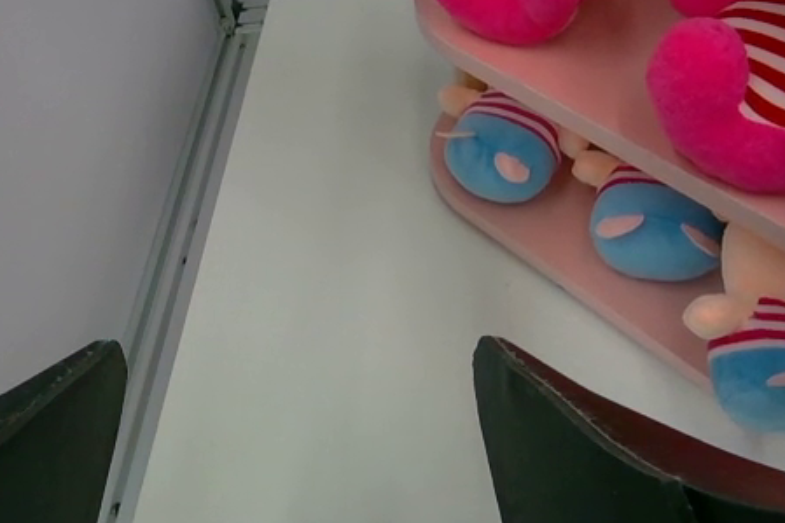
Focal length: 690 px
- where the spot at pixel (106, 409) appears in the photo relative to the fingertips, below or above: Below.
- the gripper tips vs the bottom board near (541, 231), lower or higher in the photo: Lower.
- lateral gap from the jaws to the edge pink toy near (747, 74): Right: 7.6 in.
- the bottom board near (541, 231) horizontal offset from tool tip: Right: 7.6 in.
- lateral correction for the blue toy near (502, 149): Right.
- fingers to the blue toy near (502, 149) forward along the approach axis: 12.4 in.
